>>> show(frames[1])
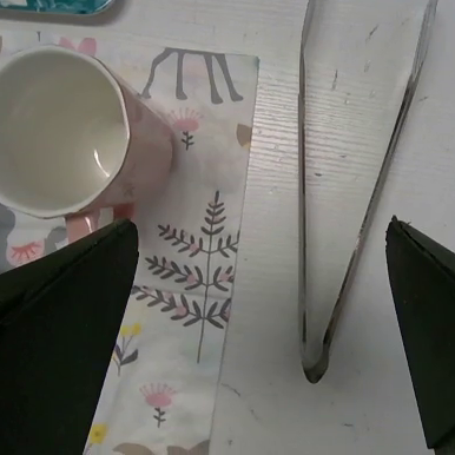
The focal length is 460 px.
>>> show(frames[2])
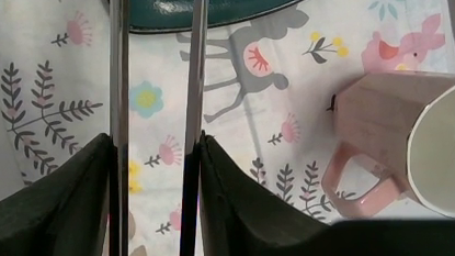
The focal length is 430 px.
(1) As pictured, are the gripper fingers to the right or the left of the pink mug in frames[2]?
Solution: Left.
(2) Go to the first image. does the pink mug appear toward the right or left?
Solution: Left.
